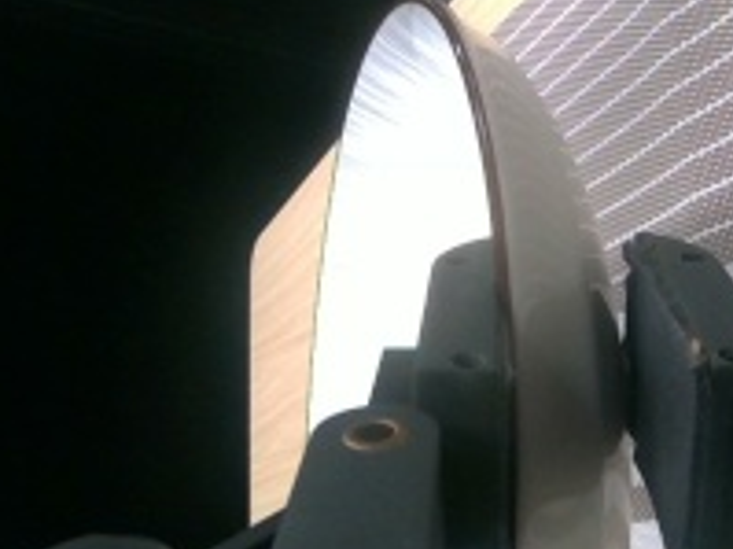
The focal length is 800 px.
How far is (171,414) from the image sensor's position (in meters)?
1.377

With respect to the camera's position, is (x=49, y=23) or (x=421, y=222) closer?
(x=421, y=222)

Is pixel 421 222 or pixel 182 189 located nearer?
pixel 421 222

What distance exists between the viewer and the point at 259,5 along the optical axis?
1.407 meters

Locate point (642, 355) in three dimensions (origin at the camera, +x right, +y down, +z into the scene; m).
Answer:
(0.032, 0.009, 0.090)

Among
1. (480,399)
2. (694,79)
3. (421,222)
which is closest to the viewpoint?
(480,399)

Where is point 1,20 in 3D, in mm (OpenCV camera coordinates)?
(-565, -402, 1347)

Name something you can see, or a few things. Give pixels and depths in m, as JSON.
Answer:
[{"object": "white bowl", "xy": [539, 171], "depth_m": 0.102}]

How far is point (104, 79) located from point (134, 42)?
79 mm

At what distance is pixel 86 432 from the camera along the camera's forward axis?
1.322m

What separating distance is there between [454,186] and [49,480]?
1.231 metres

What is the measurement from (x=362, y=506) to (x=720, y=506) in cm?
3.6

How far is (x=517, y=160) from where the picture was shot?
0.325 ft

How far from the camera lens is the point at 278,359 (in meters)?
0.595

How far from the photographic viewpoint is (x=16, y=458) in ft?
4.185

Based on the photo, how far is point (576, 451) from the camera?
84 mm

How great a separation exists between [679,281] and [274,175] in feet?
4.804

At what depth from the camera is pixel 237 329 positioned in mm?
1451
